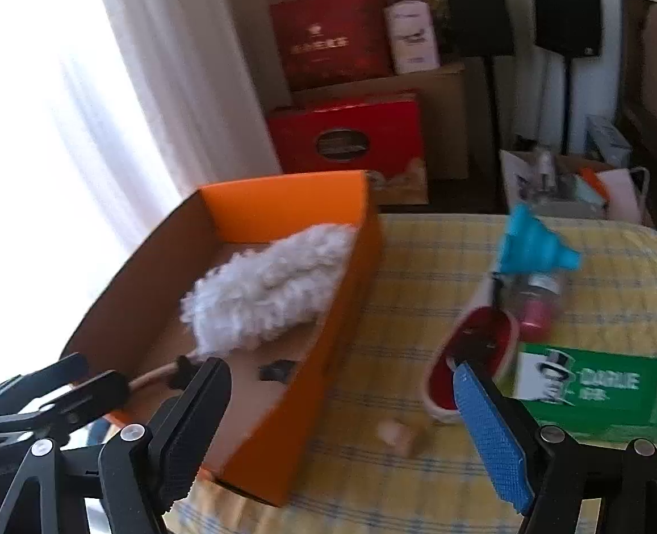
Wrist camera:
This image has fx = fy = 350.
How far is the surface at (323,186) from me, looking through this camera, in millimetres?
361 millimetres.

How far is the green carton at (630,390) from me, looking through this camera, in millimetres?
159 millimetres.

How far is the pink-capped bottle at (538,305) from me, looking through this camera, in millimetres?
252 millimetres.

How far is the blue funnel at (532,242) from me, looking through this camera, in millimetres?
252 millimetres.

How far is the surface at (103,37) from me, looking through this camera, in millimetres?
308 millimetres.

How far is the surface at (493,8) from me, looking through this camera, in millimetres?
529 millimetres.

